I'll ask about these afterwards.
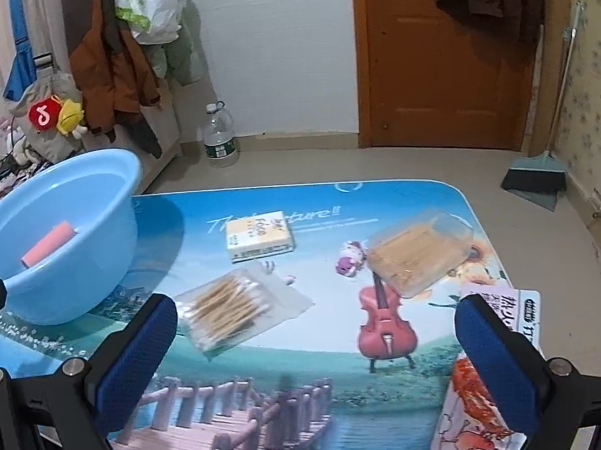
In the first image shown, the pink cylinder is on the left.
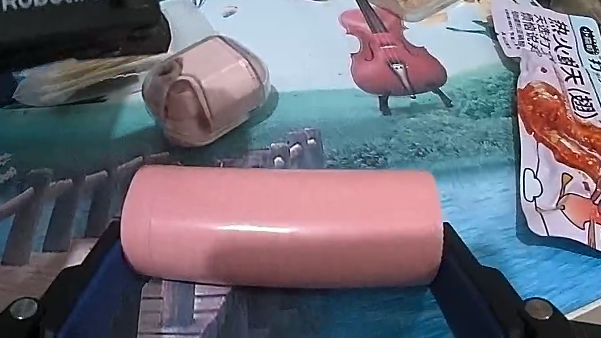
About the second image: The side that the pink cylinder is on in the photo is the left.
